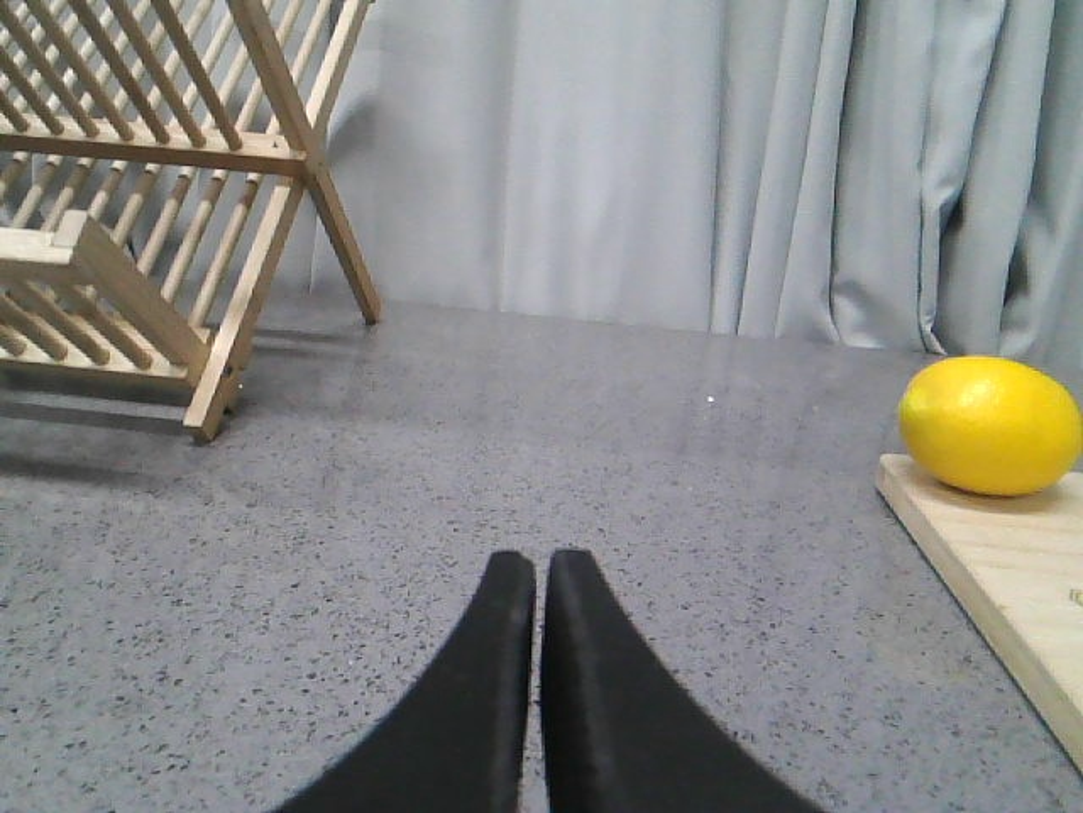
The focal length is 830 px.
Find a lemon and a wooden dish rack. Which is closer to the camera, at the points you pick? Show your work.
Lemon: pixel (990, 425), depth ~ 36.8 cm
Wooden dish rack: pixel (161, 178), depth ~ 58.3 cm
Depths: 36.8 < 58.3
Closer to the camera: lemon
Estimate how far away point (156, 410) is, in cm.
48.0
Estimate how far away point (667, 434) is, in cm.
50.4
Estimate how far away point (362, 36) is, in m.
0.705
